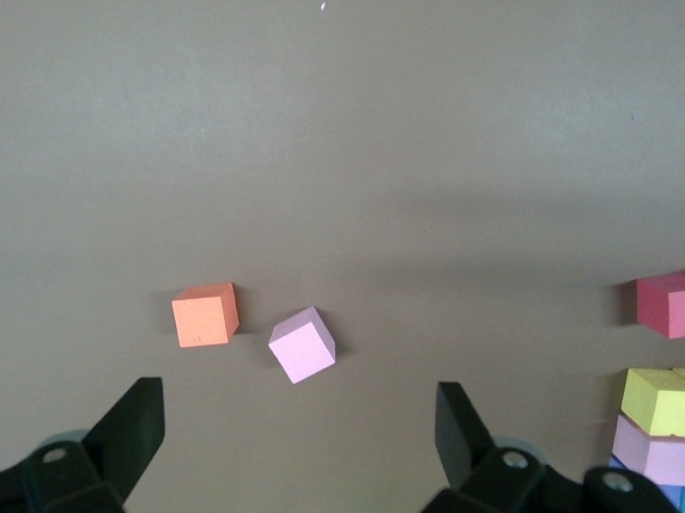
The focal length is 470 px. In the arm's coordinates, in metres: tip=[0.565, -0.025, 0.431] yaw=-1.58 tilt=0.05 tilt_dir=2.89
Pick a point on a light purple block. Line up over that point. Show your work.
Light purple block: at (303, 346)
Where the gripper would land: (325, 233)
Offset right in the picture ≈ -0.028 m
Offset up in the picture ≈ -0.128 m
Picture right, in the arm's axes = (cos(yaw), sin(yaw)) = (cos(-1.58), sin(-1.58)) = (-0.009, -1.000)
Picture up, in the arm's axes = (-sin(yaw), cos(yaw)) = (1.000, -0.009)
Move = offset right × picture right + offset up × picture up = -0.028 × (-0.009, -1.000) + (-0.128) × (1.000, -0.009) = (-0.128, 0.029) m
Goal = tip + move = (0.565, -0.025) + (-0.128, 0.029) = (0.437, 0.004) m
Length of the move = √((-0.128)² + 0.029²) = 0.131 m
Lined up before moving (within 0.02 m)? 0.131 ≥ 0.02, so no
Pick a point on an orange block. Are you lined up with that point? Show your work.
Orange block: at (204, 309)
Where the gripper would land: (325, 233)
Offset right in the picture ≈ -0.145 m
Offset up in the picture ≈ -0.080 m
Picture right, in the arm's axes = (cos(yaw), sin(yaw)) = (cos(-1.58), sin(-1.58)) = (-0.009, -1.000)
Picture up, in the arm's axes = (-sin(yaw), cos(yaw)) = (1.000, -0.009)
Move = offset right × picture right + offset up × picture up = -0.145 × (-0.009, -1.000) + (-0.080) × (1.000, -0.009) = (-0.079, 0.146) m
Goal = tip + move = (0.565, -0.025) + (-0.079, 0.146) = (0.486, 0.121) m
Length of the move = √((-0.079)² + 0.146²) = 0.166 m
Lined up (within 0.02 m)? 0.166 ≥ 0.02, so no
